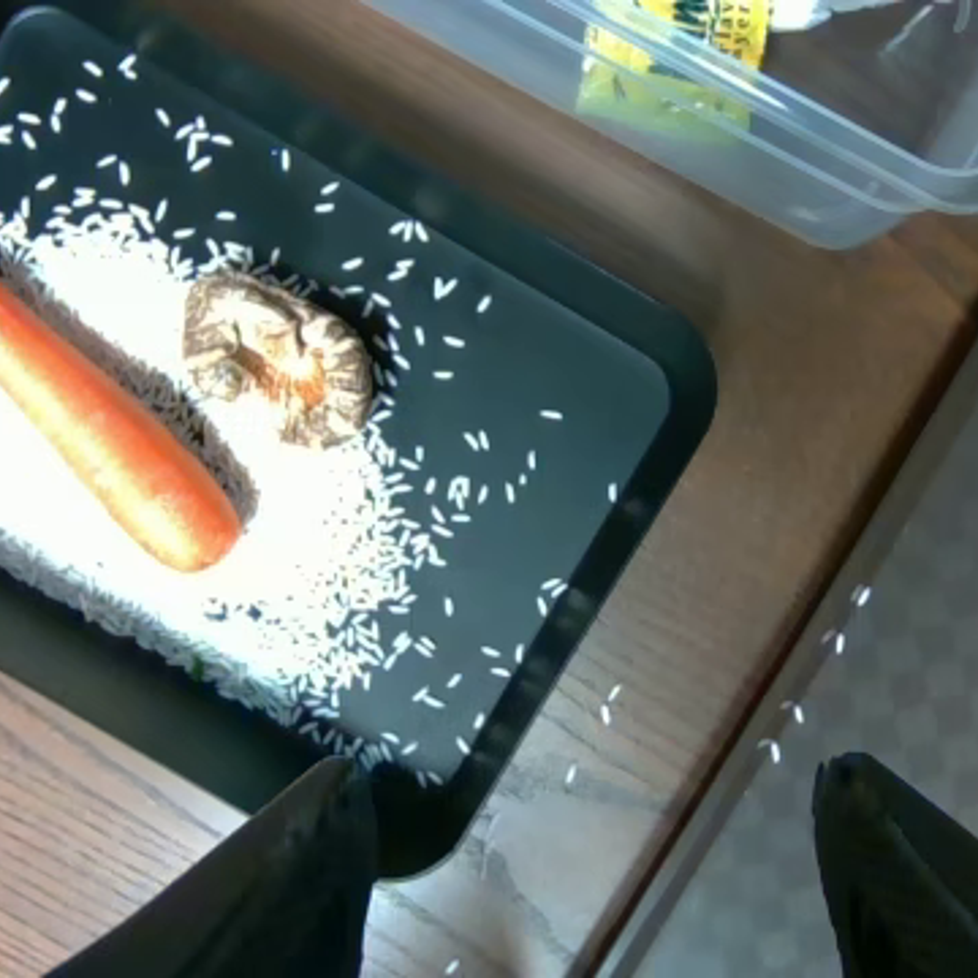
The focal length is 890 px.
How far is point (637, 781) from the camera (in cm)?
29.5
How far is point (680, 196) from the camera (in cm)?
28.7
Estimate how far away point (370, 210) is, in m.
0.285
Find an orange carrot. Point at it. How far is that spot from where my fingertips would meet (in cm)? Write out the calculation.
Where the fingertips would meet: at (587, 802), depth ≈ 9.5 cm
Orange carrot: at (145, 476), depth ≈ 26.1 cm
Ahead = object depth − fingertip depth = 26.1 − 9.5 = 16.6 cm
Right of the fingertips ≈ -13.3 cm
Down from the fingertips ≈ -3.8 cm
Distance = √(ahead² + right² + down²) = √(16.6² + (-13.3)² + (-3.8)²) = 21.6 cm
